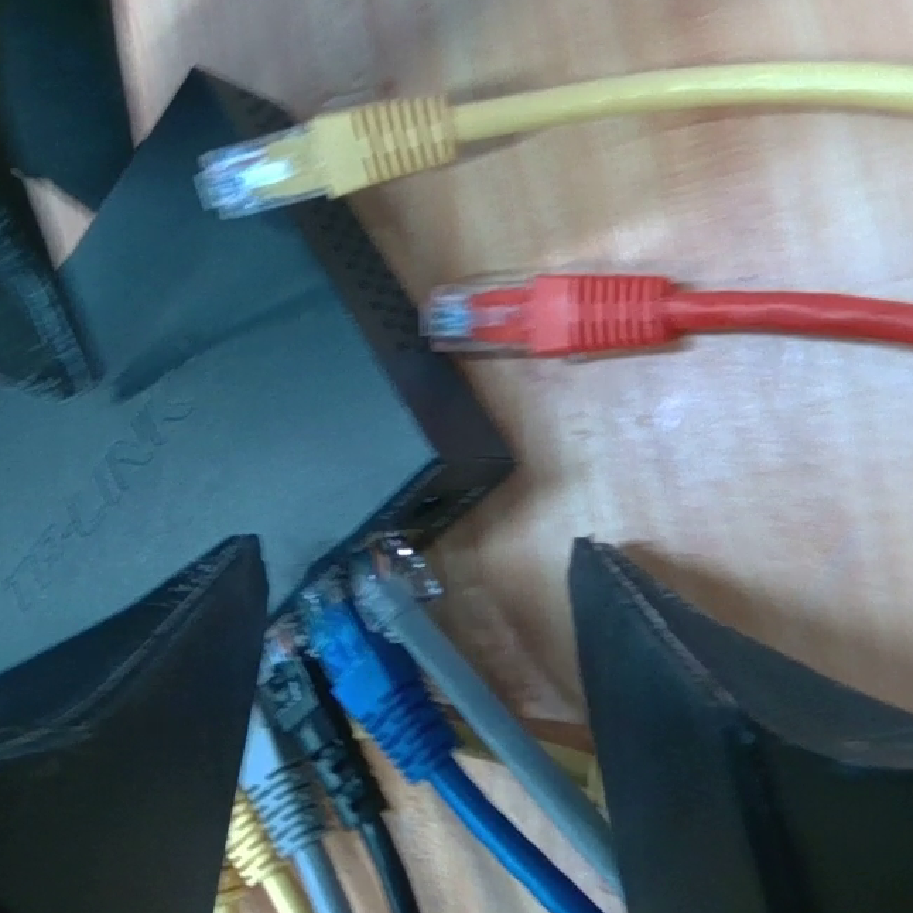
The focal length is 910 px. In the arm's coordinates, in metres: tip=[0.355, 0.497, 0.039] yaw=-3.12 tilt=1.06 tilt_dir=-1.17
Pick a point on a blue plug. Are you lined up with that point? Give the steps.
Blue plug: pixel (375, 680)
Going straight down, the gripper lands at: (484, 553)
Gap right in the image ≈ -0.008 m
Gap up in the image ≈ -0.021 m
Image right, in the arm's axes = (cos(yaw), sin(yaw)) = (cos(-3.12), sin(-3.12)) = (-1.000, -0.022)
Image up, in the arm's axes = (-sin(yaw), cos(yaw)) = (0.022, -1.000)
Move = gap right * image right + gap up * image up = -0.008 * (-1.000, -0.022) + (-0.021) * (0.022, -1.000) = (0.008, 0.021) m
New position = tip + move = (0.355, 0.497) + (0.008, 0.021) = (0.363, 0.518) m
Length of the move = sqrt(0.008^2 + 0.021^2) = 0.022 m
Lined up (within 0.02 m)? 0.022 >= 0.02, so no
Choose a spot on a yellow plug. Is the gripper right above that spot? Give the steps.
Yellow plug: pixel (332, 154)
Going straight down, the gripper lands at: (484, 553)
Gap right in the image ≈ -0.012 m
Gap up in the image ≈ 0.067 m
Image right, in the arm's axes = (cos(yaw), sin(yaw)) = (cos(-3.12), sin(-3.12)) = (-1.000, -0.022)
Image up, in the arm's axes = (-sin(yaw), cos(yaw)) = (0.022, -1.000)
Move = gap right * image right + gap up * image up = -0.012 * (-1.000, -0.022) + 0.067 * (0.022, -1.000) = (0.013, -0.067) m
New position = tip + move = (0.355, 0.497) + (0.013, -0.067) = (0.368, 0.430) m
Length of the move = sqrt(0.013^2 + (-0.067)^2) = 0.068 m
Lined up (within 0.02 m)? 0.068 >= 0.02, so no
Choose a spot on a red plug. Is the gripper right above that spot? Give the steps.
Red plug: pixel (554, 313)
Going straight down, the gripper lands at: (484, 553)
Gap right in the image ≈ 0.020 m
Gap up in the image ≈ 0.040 m
Image right, in the arm's axes = (cos(yaw), sin(yaw)) = (cos(-3.12), sin(-3.12)) = (-1.000, -0.022)
Image up, in the arm's axes = (-sin(yaw), cos(yaw)) = (0.022, -1.000)
Move = gap right * image right + gap up * image up = 0.020 * (-1.000, -0.022) + 0.040 * (0.022, -1.000) = (-0.019, -0.040) m
New position = tip + move = (0.355, 0.497) + (-0.019, -0.040) = (0.336, 0.457) m
Length of the move = sqrt((-0.019)^2 + (-0.040)^2) = 0.044 m
Lined up (within 0.02 m)? 0.044 >= 0.02, so no
